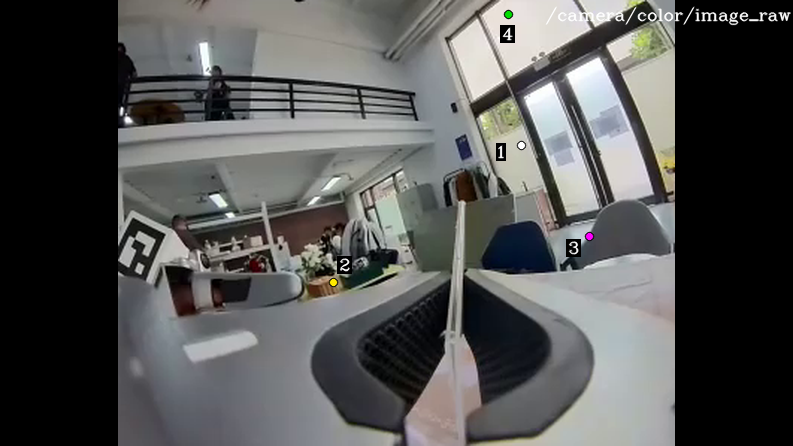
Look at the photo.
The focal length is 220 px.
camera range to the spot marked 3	2.9ft.
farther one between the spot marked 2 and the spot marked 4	The spot marked 4.
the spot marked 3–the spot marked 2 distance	4.7ft.
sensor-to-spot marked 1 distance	10.8ft.
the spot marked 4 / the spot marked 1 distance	8.4ft.
